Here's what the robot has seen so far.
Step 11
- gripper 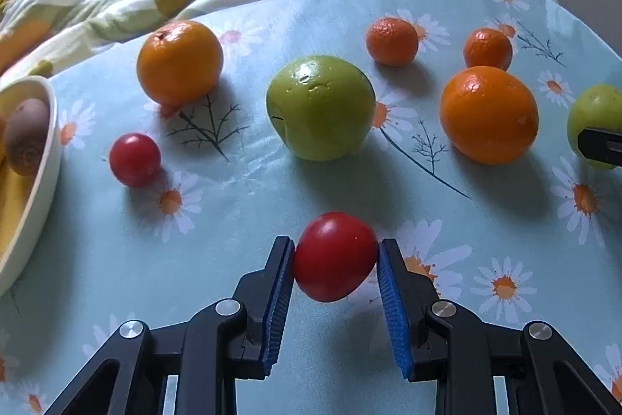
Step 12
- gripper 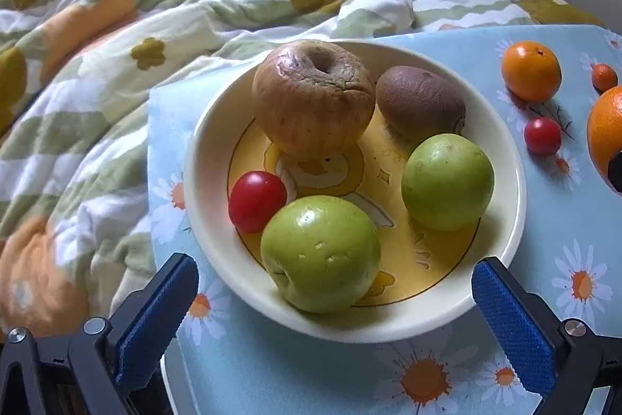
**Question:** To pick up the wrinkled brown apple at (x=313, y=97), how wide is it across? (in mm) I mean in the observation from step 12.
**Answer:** Around 67 millimetres

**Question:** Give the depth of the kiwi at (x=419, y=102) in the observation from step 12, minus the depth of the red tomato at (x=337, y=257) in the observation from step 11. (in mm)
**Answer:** 85 millimetres

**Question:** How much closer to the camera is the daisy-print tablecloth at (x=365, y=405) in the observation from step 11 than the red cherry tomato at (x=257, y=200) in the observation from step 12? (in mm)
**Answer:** 50 millimetres

